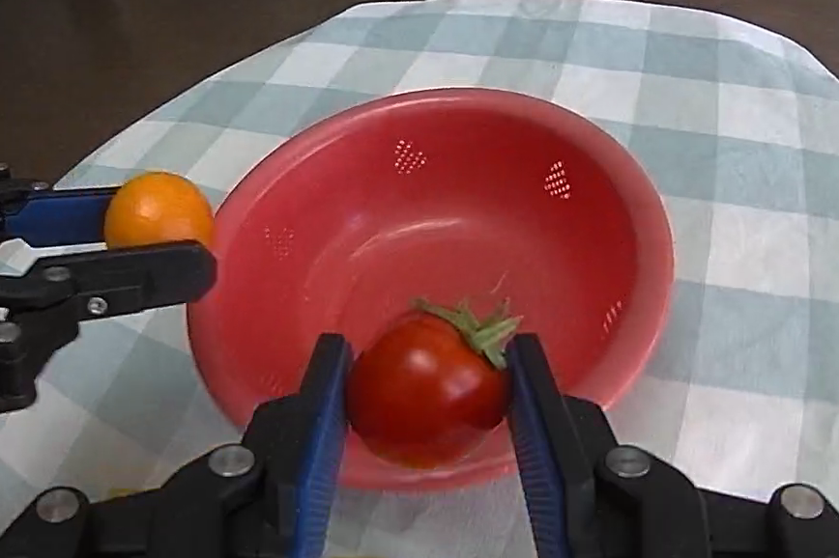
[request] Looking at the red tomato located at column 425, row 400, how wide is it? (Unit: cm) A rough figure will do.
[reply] 3 cm
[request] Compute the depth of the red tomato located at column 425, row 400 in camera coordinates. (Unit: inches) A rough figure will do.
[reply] 4 in
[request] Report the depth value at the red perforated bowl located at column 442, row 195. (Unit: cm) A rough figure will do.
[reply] 30 cm
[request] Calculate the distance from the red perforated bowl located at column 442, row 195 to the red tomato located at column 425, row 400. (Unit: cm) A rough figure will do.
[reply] 21 cm
